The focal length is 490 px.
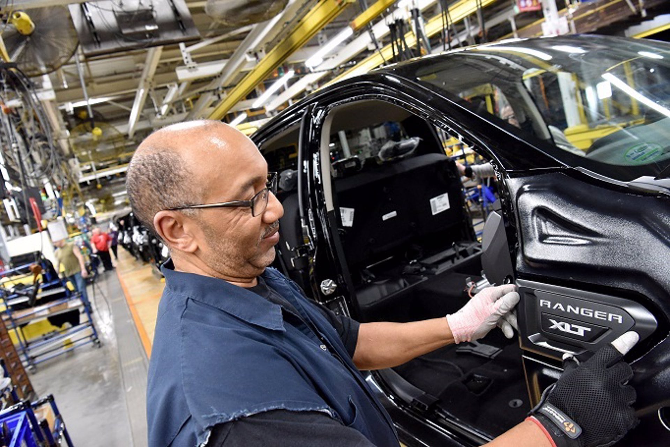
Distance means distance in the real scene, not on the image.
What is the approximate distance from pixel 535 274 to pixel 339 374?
0.59 m

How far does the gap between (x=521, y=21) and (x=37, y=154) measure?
450 inches

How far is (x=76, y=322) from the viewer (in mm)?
7402

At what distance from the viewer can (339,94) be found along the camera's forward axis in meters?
2.09

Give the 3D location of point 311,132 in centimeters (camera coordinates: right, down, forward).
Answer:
(-11, -44, 237)

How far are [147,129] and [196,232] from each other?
1561 cm

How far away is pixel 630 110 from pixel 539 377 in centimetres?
93

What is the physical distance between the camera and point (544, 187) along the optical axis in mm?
1278

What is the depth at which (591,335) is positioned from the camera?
117 centimetres

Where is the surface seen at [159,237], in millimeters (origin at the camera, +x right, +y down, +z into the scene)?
(-441, 35, 1227)

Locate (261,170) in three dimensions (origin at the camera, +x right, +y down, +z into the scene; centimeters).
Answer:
(-18, -13, 117)

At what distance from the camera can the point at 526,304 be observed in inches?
52.8

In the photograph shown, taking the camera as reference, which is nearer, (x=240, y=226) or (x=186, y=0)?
(x=240, y=226)

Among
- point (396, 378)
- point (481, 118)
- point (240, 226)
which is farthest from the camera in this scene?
point (396, 378)

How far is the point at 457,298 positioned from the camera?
2816mm

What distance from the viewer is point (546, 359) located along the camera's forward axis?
131cm

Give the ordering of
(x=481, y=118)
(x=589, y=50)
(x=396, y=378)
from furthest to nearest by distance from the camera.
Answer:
1. (x=396, y=378)
2. (x=589, y=50)
3. (x=481, y=118)

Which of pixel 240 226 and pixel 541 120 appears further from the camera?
pixel 541 120

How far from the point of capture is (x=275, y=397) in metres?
0.88

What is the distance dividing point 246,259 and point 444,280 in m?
2.04

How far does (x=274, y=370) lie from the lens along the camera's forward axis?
3.06ft

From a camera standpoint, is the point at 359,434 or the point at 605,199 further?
the point at 605,199

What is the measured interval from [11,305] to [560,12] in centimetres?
893
